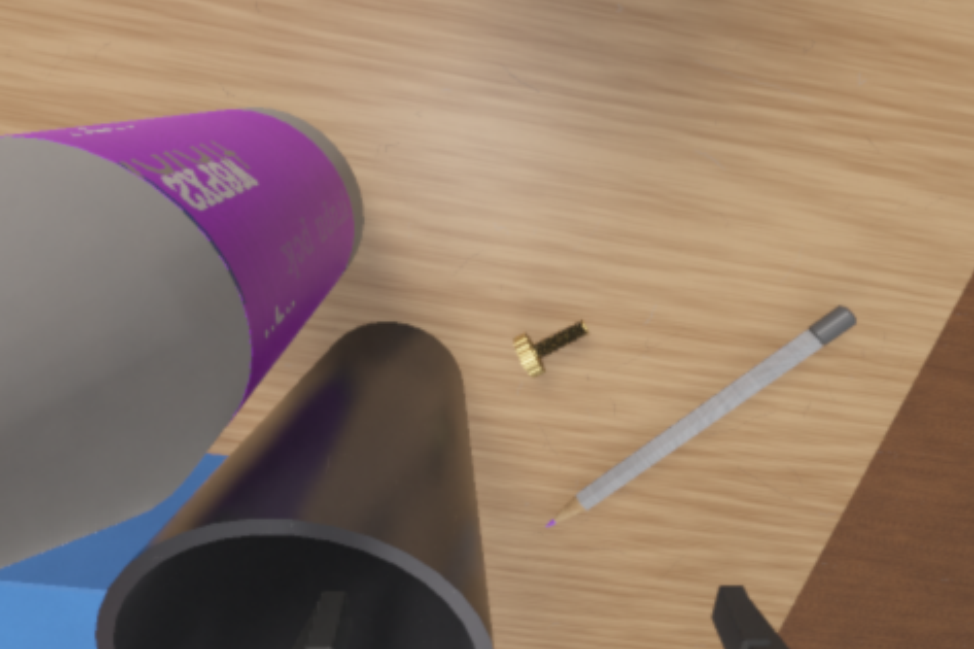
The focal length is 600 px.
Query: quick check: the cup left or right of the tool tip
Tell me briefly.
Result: Confirmed: left.
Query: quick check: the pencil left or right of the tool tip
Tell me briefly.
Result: Confirmed: right.
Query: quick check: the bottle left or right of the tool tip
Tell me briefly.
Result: Confirmed: left.
